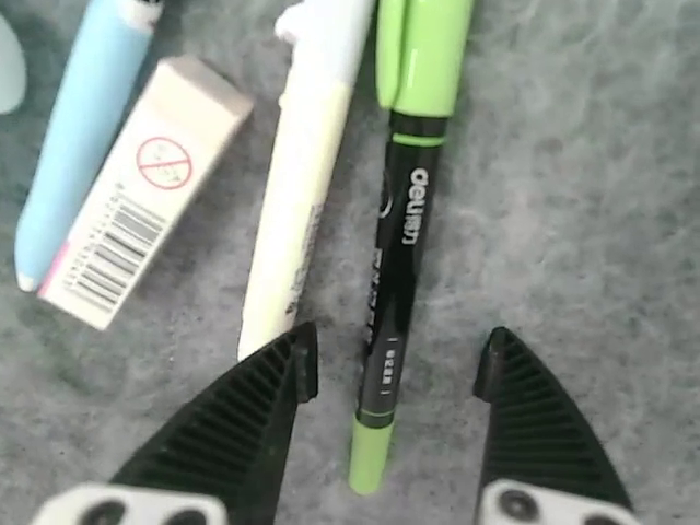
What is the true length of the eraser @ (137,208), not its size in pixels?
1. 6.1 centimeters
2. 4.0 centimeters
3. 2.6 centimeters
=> 1
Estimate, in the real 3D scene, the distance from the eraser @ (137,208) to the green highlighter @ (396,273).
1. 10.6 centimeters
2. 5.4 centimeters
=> 2
